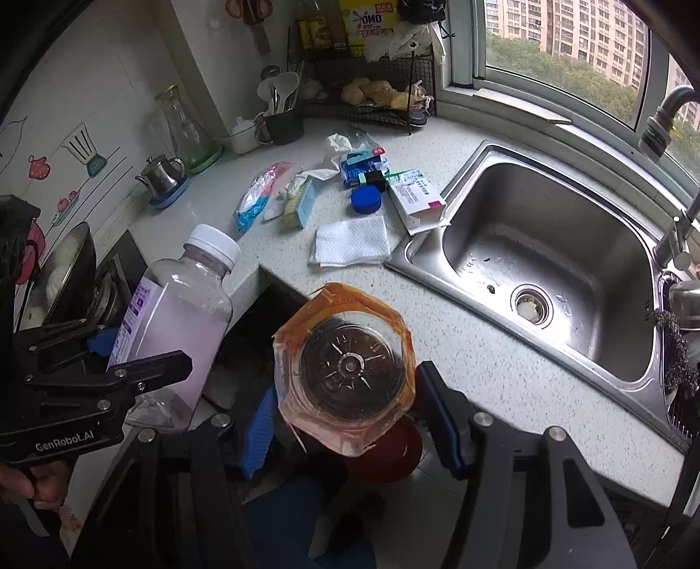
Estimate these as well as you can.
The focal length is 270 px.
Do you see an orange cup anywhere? yes
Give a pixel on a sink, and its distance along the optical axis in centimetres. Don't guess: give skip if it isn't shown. (547, 263), 51.1 centimetres
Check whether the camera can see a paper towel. yes
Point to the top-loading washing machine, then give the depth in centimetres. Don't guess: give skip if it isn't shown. skip
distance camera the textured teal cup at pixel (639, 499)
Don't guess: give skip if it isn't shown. skip
